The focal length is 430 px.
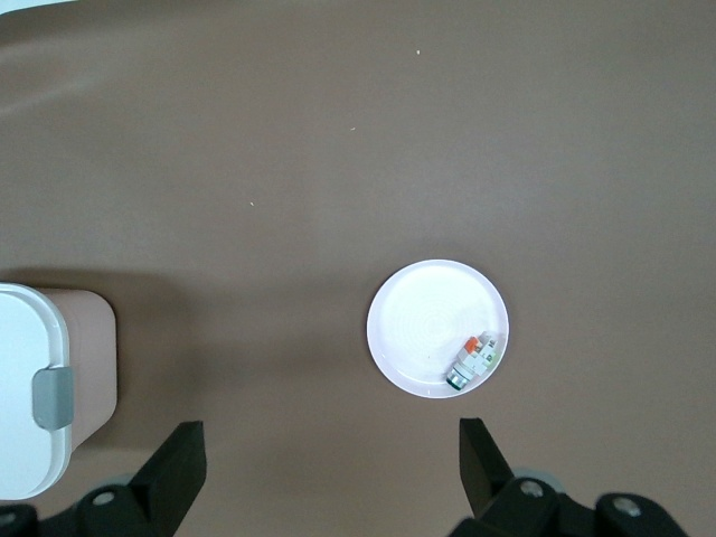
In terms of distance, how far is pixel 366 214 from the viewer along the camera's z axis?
57.7 cm

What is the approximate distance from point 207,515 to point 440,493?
1.103 ft

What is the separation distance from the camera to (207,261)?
59.4 cm

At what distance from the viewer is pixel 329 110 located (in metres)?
0.57

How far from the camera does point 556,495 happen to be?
104 millimetres

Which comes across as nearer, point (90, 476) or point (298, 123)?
point (298, 123)

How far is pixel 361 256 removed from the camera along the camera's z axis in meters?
0.58

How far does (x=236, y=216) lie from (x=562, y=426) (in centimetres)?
52.6

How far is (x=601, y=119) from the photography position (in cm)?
55.1

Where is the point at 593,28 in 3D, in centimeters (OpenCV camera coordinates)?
(29.5, -30.7, 54.3)

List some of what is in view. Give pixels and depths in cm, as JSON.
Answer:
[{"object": "whitish component", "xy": [476, 360], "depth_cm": 55.0}]

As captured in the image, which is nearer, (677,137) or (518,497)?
(518,497)

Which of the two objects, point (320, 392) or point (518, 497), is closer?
point (518, 497)

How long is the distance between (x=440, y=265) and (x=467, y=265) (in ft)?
0.11

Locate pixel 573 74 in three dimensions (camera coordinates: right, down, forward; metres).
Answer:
(0.272, -0.251, 0.549)

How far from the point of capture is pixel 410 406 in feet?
1.95

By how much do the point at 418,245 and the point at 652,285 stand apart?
31.1 cm

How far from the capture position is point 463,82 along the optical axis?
558mm
